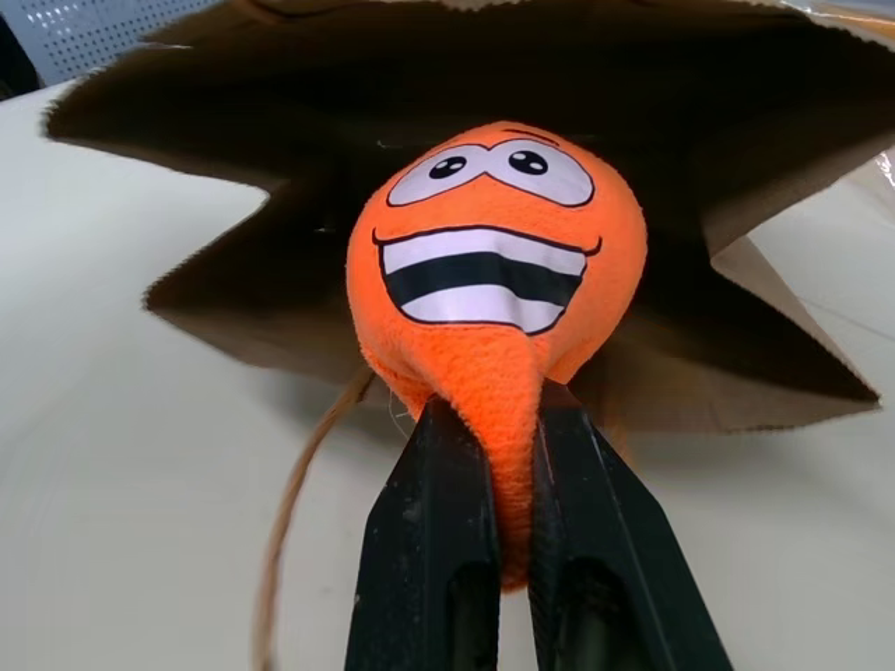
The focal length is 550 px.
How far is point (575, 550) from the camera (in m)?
0.06
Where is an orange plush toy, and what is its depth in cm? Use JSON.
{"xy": [495, 255], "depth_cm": 9.1}
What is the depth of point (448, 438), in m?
0.07
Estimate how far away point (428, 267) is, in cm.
9.2
